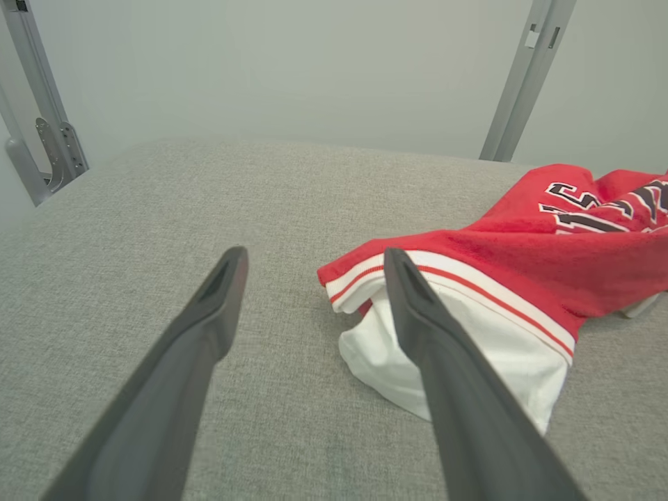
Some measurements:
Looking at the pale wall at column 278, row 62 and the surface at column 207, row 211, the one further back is the pale wall at column 278, row 62.
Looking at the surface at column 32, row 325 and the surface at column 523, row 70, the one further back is the surface at column 523, row 70.
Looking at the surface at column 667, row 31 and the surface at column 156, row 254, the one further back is the surface at column 667, row 31.
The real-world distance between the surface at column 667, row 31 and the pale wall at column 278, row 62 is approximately 0.648 metres.
